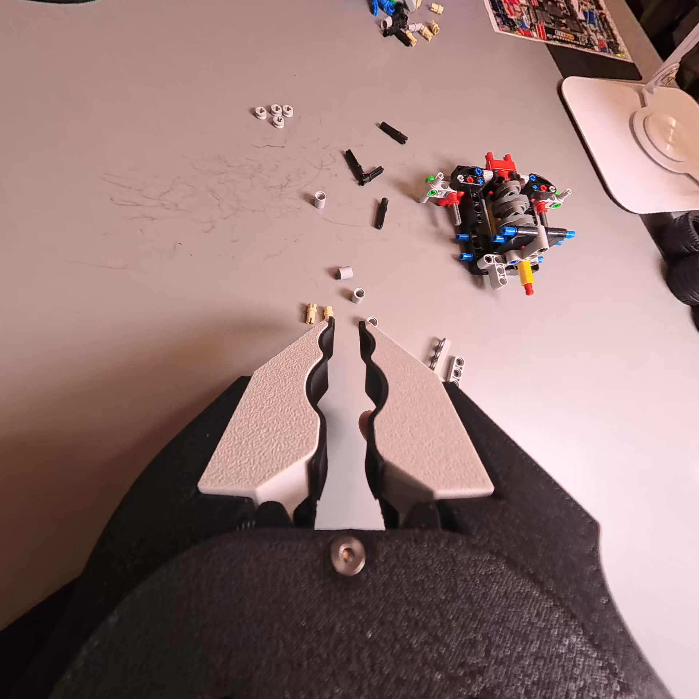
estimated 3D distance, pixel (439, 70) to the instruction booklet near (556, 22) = 211mm
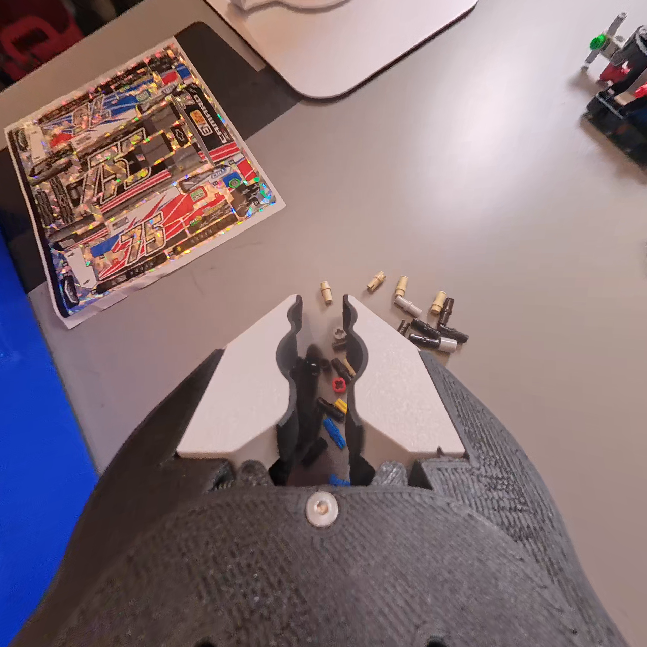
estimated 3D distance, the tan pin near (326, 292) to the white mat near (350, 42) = 201mm
